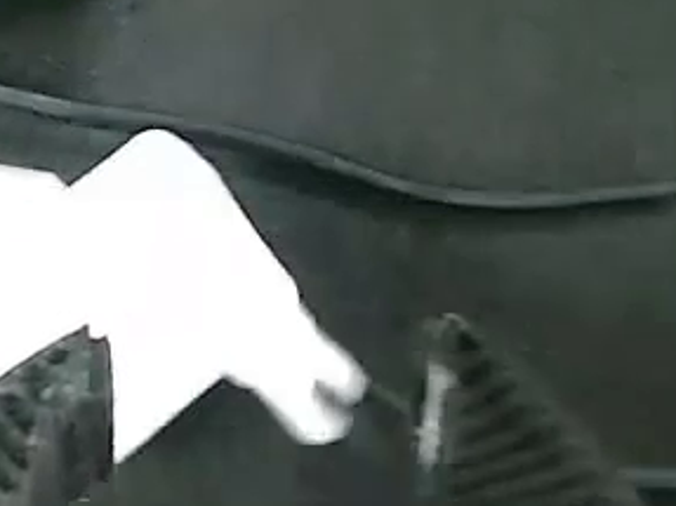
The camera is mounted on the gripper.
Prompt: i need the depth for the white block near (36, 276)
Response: about 0.15 meters

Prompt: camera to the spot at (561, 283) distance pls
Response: about 0.19 meters

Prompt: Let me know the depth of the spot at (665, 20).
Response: about 0.19 meters

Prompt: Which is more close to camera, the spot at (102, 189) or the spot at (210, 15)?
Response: the spot at (102, 189)

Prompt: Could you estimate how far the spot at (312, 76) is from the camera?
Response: about 0.19 meters

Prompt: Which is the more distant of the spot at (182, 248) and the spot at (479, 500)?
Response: the spot at (182, 248)

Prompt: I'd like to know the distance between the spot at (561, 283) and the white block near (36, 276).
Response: about 0.09 meters

